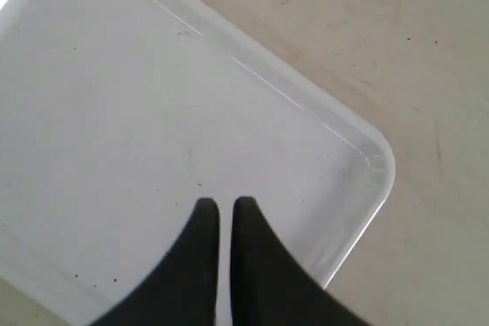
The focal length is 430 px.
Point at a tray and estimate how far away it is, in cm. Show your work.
Location: (115, 104)
Endpoints: (37, 299), (235, 28)
Size in the image = sqrt((235 - 37)**2 + (299 - 28)**2) = 336 px
Actual size ~ 19.9 cm
Depth = focal length * actual size / size in the image = 430 * 19.9 / 336 = 25.5 cm
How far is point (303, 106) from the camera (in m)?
0.262
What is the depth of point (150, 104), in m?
0.258
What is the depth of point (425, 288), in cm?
26.7
